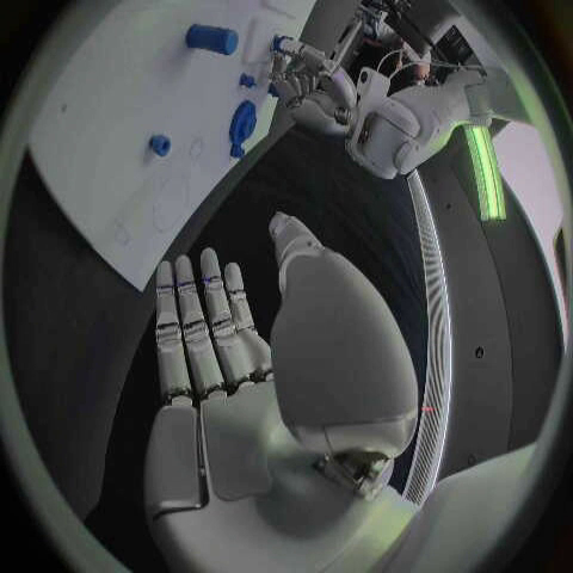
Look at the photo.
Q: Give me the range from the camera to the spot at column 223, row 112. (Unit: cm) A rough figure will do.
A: I'd estimate 16 cm.
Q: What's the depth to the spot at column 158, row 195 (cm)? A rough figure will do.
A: The depth is 14 cm.
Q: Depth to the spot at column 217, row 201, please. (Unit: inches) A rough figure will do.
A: The spot at column 217, row 201 sits about 13 in away.
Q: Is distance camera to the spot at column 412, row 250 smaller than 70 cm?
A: no
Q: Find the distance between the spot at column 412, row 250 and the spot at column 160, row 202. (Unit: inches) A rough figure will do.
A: That's roughly 67 in.
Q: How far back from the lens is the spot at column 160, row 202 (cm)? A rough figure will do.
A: That's 14 cm.
